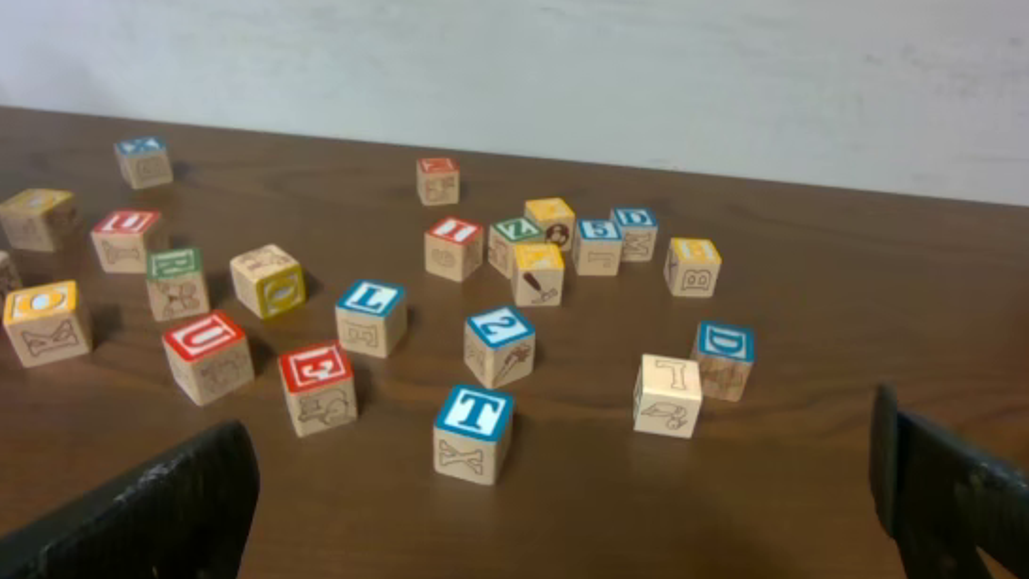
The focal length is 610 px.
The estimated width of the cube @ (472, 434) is 3.4 centimeters.
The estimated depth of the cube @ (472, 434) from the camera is 27.2 centimeters.
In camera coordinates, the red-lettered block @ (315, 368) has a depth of 29.8 centimeters.
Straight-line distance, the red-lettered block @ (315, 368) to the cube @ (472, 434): 8.7 centimeters.
